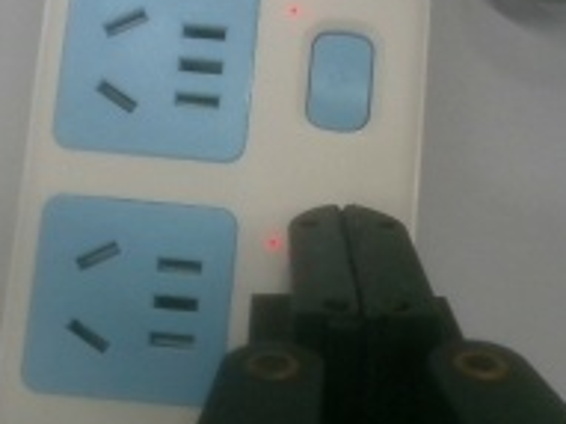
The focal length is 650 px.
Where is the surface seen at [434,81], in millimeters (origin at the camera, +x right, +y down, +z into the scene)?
(34, -30, 146)

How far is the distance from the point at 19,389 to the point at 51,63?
2.25 inches

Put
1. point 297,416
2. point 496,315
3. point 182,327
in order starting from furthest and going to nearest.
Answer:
point 496,315, point 182,327, point 297,416

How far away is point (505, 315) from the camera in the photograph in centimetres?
14.0

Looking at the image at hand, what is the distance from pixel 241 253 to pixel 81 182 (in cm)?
3.1

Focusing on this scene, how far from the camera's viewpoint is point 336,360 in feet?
0.250

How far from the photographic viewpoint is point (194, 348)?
0.360 feet

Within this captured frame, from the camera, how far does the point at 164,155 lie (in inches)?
4.47

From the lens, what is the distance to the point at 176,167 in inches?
4.47

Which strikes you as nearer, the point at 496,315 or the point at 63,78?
the point at 63,78

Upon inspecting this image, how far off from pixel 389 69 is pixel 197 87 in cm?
3.5

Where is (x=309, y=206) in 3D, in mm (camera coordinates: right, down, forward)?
(5, -1, 114)

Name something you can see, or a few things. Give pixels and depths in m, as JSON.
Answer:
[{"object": "strip", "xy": [285, 179], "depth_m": 0.114}]

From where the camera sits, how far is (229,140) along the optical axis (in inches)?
4.50

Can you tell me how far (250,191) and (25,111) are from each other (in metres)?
0.063

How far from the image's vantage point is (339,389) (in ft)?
0.253

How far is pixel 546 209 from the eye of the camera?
0.470 feet

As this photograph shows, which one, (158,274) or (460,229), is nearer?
(158,274)
